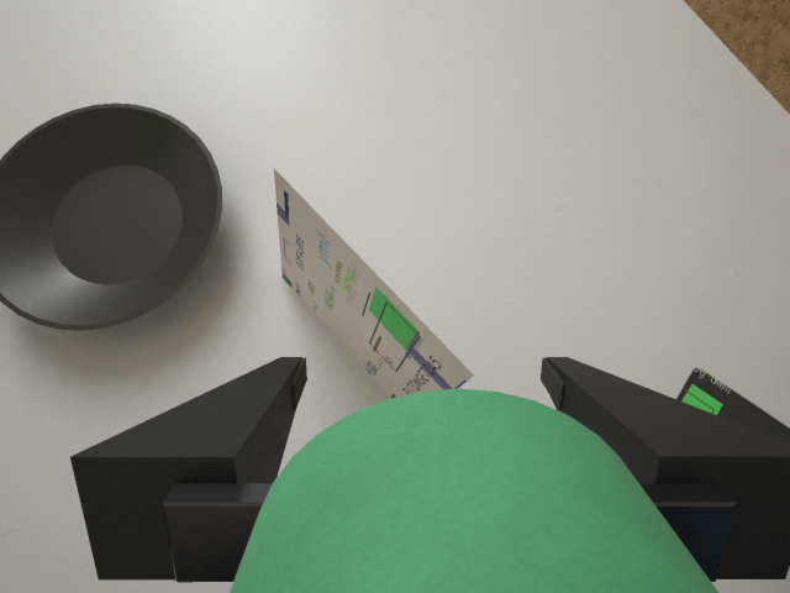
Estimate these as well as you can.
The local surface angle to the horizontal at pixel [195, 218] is 34 deg.
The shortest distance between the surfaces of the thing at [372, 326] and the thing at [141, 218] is 0.04 meters.
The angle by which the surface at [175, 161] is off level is 35 deg.
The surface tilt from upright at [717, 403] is 90 deg.
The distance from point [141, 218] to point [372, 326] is 0.18 meters.
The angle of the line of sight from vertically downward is 15 deg.
